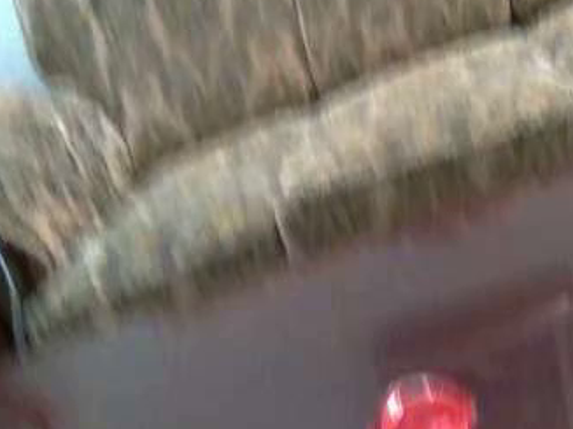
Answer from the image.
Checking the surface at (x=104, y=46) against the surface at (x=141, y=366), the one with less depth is the surface at (x=141, y=366).
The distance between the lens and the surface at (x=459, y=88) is 1.09 m.
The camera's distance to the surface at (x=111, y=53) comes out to 1.68 m.
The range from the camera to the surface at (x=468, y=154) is 0.93 m.
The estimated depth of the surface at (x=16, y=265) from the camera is 1.24 m.
